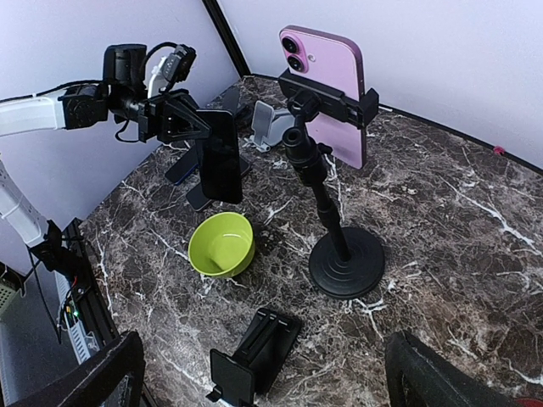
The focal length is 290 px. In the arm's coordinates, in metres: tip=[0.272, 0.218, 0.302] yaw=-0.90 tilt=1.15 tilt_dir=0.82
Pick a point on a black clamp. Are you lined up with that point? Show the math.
Black clamp: at (338, 106)
Going straight down, the gripper lands at: (339, 383)
Offset right in the image ~ 0.050 m
Offset up in the image ~ 0.176 m
Image right, in the arm's axes = (cos(yaw), sin(yaw)) = (cos(-0.90), sin(-0.90)) = (0.622, -0.783)
Image up, in the arm's axes = (-sin(yaw), cos(yaw)) = (0.783, 0.622)
Move = offset right * image right + offset up * image up = 0.050 * (0.622, -0.783) + 0.176 * (0.783, 0.622) = (0.169, 0.070) m
Target = tip + move = (0.272, 0.218) + (0.169, 0.070) = (0.441, 0.288) m
Distance to move = sqrt(0.169**2 + 0.070**2) = 0.183 m
Lined up (within 0.02 m)? 0.183 >= 0.02, so no
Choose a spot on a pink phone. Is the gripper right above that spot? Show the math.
Pink phone: at (327, 58)
Going straight down, the gripper lands at: (339, 383)
Offset right in the image ~ 0.050 m (measured parallel to the ground, though from here the point appears left of the landing spot)
Offset up in the image ~ 0.182 m
Image right, in the arm's axes = (cos(yaw), sin(yaw)) = (cos(-0.90), sin(-0.90)) = (0.622, -0.783)
Image up, in the arm's axes = (-sin(yaw), cos(yaw)) = (0.783, 0.622)
Move = offset right * image right + offset up * image up = 0.050 * (0.622, -0.783) + 0.182 * (0.783, 0.622) = (0.174, 0.074) m
Target = tip + move = (0.272, 0.218) + (0.174, 0.074) = (0.446, 0.292) m
Distance to move = sqrt(0.174**2 + 0.074**2) = 0.189 m
Lined up (within 0.02 m)? 0.189 >= 0.02, so no
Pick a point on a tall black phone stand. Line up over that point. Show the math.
Tall black phone stand: at (348, 258)
Going straight down, the gripper lands at: (339, 383)
Offset right in the image ~ 0.031 m
Offset up in the image ~ 0.166 m
Image right, in the arm's axes = (cos(yaw), sin(yaw)) = (cos(-0.90), sin(-0.90)) = (0.622, -0.783)
Image up, in the arm's axes = (-sin(yaw), cos(yaw)) = (0.783, 0.622)
Move = offset right * image right + offset up * image up = 0.031 * (0.622, -0.783) + 0.166 * (0.783, 0.622) = (0.149, 0.079) m
Target = tip + move = (0.272, 0.218) + (0.149, 0.079) = (0.421, 0.297) m
Distance to move = sqrt(0.149**2 + 0.079**2) = 0.169 m
Lined up before moving (within 0.02 m)? 0.169 >= 0.02, so no
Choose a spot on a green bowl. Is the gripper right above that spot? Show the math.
Green bowl: at (221, 246)
Going straight down, the gripper lands at: (339, 383)
Offset right in the image ~ -0.171 m
Offset up in the image ~ 0.230 m
Image right, in the arm's axes = (cos(yaw), sin(yaw)) = (cos(-0.90), sin(-0.90)) = (0.622, -0.783)
Image up, in the arm's axes = (-sin(yaw), cos(yaw)) = (0.783, 0.622)
Move = offset right * image right + offset up * image up = -0.171 * (0.622, -0.783) + 0.230 * (0.783, 0.622) = (0.074, 0.277) m
Target = tip + move = (0.272, 0.218) + (0.074, 0.277) = (0.346, 0.495) m
Distance to move = sqrt(0.074**2 + 0.277**2) = 0.287 m
Lined up (within 0.02 m)? 0.287 >= 0.02, so no
